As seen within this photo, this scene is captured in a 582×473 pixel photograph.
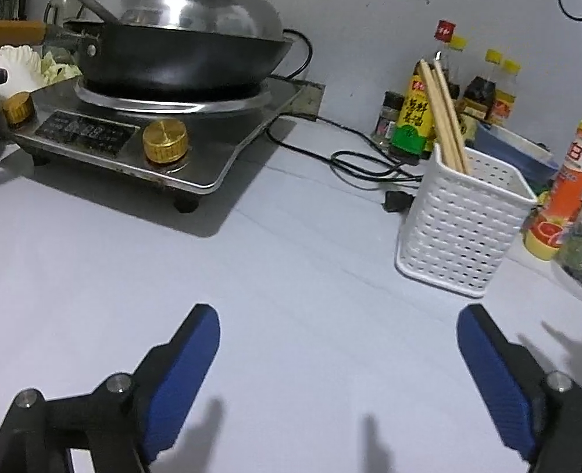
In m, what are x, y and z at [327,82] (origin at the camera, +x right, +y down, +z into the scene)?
(0.068, -0.304, 0.660)

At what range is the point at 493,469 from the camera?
6.66 inches

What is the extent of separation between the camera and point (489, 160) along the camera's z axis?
33.1 centimetres

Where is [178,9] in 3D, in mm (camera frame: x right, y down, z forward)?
(-126, -233, 307)

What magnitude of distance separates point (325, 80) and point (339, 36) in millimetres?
95

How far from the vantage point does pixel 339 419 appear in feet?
0.66

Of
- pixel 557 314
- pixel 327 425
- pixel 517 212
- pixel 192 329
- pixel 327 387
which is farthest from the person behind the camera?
pixel 557 314

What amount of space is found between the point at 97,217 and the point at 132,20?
200mm

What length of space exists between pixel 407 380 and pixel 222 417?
13.0cm

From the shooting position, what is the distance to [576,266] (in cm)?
36.8

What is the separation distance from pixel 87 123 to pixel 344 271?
0.30 metres

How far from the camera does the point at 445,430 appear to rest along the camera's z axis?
197 millimetres

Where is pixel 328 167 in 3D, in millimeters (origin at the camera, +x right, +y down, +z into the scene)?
(54, -100, 511)

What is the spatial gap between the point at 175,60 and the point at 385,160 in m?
0.39

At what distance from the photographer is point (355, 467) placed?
0.568ft

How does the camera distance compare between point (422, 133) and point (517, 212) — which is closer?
point (517, 212)

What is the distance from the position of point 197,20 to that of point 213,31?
0.90 inches

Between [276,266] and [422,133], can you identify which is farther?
[422,133]

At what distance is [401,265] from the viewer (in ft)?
1.08

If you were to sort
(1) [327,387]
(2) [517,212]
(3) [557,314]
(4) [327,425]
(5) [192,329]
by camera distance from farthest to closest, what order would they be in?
(3) [557,314], (2) [517,212], (1) [327,387], (4) [327,425], (5) [192,329]

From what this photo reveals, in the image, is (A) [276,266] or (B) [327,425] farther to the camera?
(A) [276,266]

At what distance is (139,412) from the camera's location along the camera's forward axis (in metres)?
0.07

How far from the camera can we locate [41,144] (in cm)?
29.3
